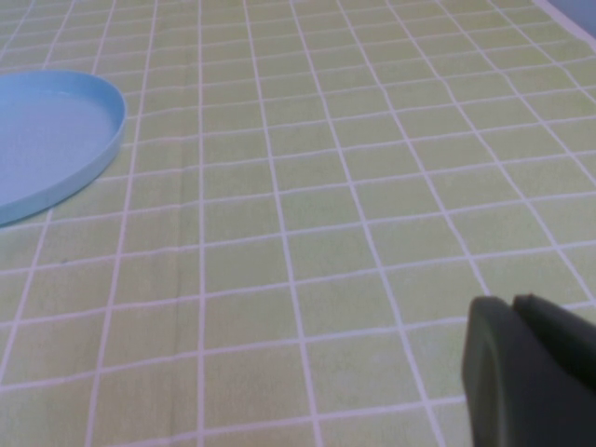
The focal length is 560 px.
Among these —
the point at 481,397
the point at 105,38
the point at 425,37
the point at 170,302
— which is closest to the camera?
the point at 481,397

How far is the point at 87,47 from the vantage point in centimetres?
56.2

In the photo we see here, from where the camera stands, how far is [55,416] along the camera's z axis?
0.26 metres

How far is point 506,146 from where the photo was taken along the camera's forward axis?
0.39 metres

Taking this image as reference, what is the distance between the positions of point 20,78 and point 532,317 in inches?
19.39

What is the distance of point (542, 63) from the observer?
0.47 meters

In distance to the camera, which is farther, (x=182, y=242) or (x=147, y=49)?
(x=147, y=49)

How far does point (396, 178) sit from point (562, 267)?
116 millimetres

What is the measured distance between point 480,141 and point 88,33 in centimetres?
41.7

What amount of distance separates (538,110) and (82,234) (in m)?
0.33

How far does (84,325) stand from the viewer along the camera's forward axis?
0.972 ft

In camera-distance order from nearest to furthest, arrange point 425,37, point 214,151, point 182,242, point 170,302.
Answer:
point 170,302, point 182,242, point 214,151, point 425,37

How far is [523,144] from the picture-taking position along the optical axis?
0.39 m

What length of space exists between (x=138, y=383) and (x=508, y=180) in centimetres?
25.4

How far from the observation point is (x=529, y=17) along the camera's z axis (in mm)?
547

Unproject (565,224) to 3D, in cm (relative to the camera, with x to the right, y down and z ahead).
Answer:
(15.6, -0.6, 33.0)

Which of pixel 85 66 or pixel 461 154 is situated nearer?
pixel 461 154

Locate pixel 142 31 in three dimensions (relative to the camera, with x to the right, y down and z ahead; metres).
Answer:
(-0.157, -0.210, 0.584)

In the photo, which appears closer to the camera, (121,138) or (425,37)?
(121,138)

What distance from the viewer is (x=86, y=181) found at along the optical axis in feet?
1.25

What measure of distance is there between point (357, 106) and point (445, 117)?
68 mm

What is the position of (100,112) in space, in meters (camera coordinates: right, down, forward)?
(-0.158, -0.100, 0.459)

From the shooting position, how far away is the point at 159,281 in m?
0.32
